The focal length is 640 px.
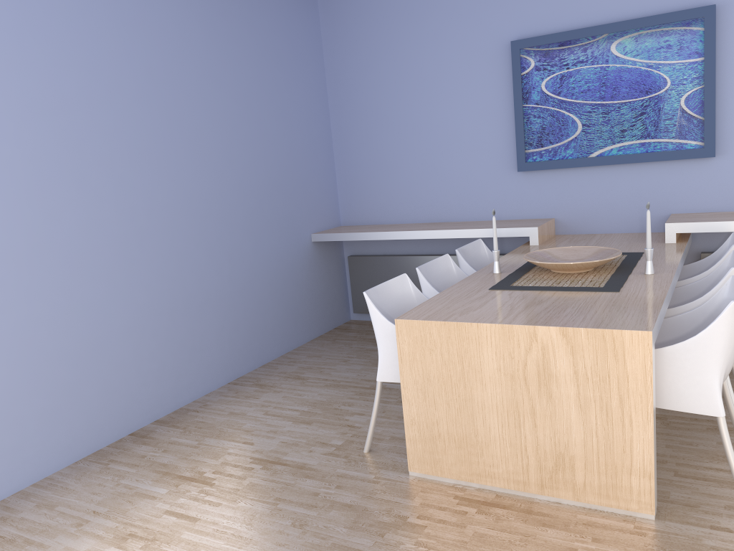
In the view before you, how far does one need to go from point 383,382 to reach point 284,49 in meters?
2.61

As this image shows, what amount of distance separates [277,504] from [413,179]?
3.05 metres

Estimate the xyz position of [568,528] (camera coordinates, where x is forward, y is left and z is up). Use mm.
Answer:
(2327, -739, -925)

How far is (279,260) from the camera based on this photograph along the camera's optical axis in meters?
4.77

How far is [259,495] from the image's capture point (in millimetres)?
2781

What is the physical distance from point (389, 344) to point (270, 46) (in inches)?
108

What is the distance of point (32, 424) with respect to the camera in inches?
122

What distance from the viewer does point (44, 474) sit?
3.15m

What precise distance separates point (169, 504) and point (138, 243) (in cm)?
152

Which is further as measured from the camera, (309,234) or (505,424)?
(309,234)

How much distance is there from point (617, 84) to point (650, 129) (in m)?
0.36

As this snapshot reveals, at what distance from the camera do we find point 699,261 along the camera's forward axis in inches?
145

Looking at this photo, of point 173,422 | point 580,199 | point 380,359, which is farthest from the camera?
point 580,199

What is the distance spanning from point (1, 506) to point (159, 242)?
158cm

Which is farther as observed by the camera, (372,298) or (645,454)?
(372,298)

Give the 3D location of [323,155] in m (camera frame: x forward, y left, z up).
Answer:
(5.26, 0.36, 0.99)

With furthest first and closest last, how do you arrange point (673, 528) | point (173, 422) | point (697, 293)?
point (173, 422) > point (697, 293) > point (673, 528)

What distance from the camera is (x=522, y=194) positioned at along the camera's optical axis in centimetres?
467

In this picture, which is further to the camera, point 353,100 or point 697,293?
point 353,100

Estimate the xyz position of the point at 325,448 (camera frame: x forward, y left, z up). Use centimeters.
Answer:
(318, 21, -86)

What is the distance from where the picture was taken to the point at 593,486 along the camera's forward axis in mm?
2414

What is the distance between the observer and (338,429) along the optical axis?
3379 mm

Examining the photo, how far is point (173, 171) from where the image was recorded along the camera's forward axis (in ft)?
12.6
